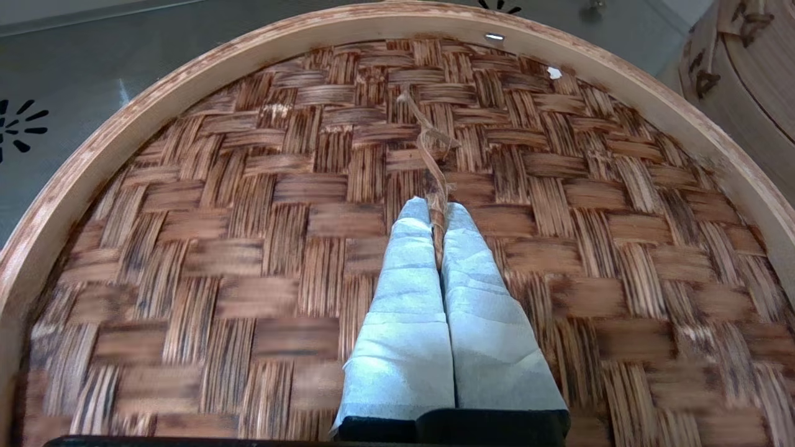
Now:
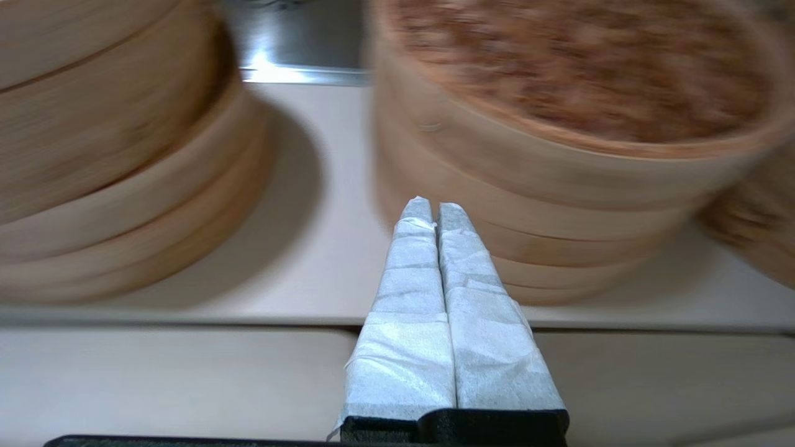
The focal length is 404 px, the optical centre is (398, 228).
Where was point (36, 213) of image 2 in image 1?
out of view
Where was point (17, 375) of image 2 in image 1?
out of view
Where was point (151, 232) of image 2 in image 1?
out of view
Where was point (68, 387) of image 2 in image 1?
out of view
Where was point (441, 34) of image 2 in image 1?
out of view
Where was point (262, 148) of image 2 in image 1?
out of view
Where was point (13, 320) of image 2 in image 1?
out of view
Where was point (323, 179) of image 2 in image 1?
out of view
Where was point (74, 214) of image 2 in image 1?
out of view
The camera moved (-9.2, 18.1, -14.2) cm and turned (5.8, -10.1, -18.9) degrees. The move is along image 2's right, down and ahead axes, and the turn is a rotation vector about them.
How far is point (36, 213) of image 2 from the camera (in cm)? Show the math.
Same point in image 1: out of view, so can't triangulate
Depth ≈ 22.7 cm
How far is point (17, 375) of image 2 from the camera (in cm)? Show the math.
Same point in image 1: out of view, so can't triangulate
Depth ≈ 29.9 cm
